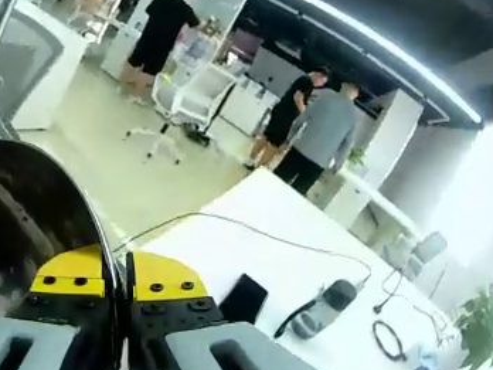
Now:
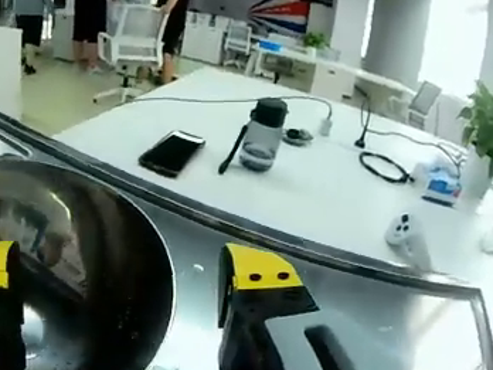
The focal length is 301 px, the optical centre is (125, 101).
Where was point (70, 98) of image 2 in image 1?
[103, 120]
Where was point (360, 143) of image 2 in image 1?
[377, 309]
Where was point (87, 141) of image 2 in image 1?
hidden
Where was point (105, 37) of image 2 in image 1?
[164, 78]
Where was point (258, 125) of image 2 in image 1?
[327, 307]
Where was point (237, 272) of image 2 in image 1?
on the gripper
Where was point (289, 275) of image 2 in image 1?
on the gripper
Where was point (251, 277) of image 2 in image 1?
on the gripper
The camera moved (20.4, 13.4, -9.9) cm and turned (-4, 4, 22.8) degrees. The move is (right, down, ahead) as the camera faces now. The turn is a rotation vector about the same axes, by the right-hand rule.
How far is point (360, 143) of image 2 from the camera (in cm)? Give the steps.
Match in image 1: (377, 309)
Lens distortion: too large to triangulate
Estimated depth ≈ 65.9 cm
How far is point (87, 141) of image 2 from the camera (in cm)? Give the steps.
Match in image 1: hidden, so can't triangulate
Estimated depth ≈ 55.8 cm
